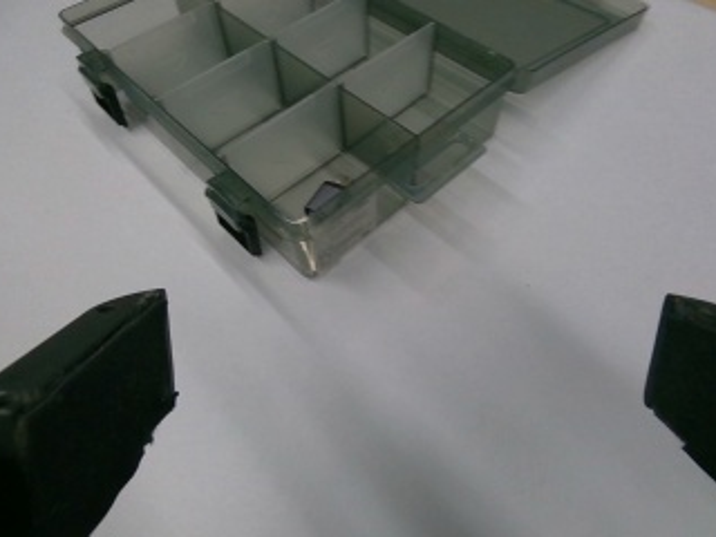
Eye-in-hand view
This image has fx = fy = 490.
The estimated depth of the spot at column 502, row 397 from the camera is 18 centimeters.
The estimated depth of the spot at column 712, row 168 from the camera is 23 centimeters.
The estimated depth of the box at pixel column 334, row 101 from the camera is 22 centimeters.
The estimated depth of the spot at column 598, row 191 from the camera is 23 centimeters.
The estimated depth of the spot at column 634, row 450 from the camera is 17 centimeters.
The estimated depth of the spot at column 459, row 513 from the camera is 16 centimeters.
